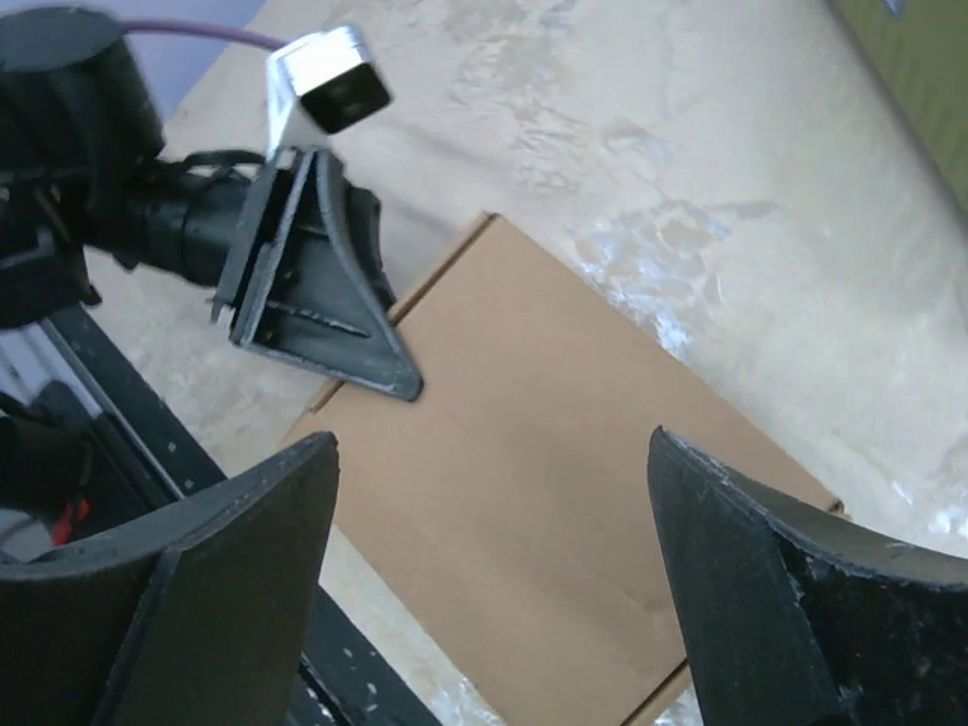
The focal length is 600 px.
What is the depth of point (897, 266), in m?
0.304
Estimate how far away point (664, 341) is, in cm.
33.4
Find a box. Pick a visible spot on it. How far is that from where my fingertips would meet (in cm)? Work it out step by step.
Where the fingertips would meet: pixel (490, 443), depth ≈ 14.9 cm
Box: pixel (495, 492), depth ≈ 26.4 cm
Ahead = object depth - fingertip depth = 26.4 - 14.9 = 11.5 cm
Right of the fingertips ≈ 0.1 cm
Down from the fingertips ≈ 3.5 cm
Distance = √(ahead² + right² + down²) = √(11.5² + 0.1² + 3.5²) = 12.0 cm
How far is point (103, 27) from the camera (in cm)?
24.4
